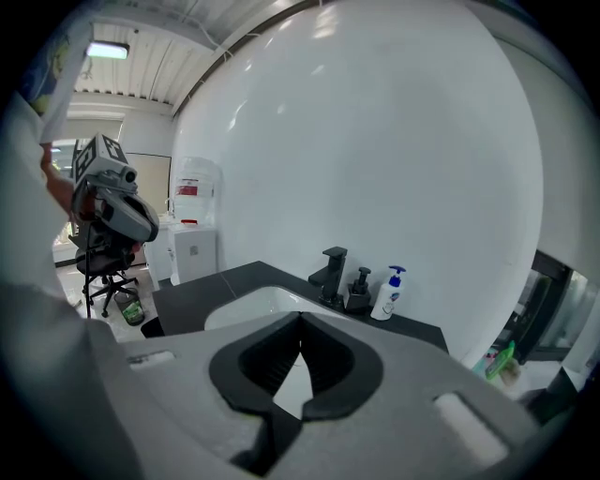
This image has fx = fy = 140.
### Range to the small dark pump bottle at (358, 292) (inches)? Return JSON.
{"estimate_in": 15.5}

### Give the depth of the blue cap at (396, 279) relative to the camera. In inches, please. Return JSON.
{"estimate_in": 13.8}

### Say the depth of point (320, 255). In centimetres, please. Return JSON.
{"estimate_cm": 53.1}

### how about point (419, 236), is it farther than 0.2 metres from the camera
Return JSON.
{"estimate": true}

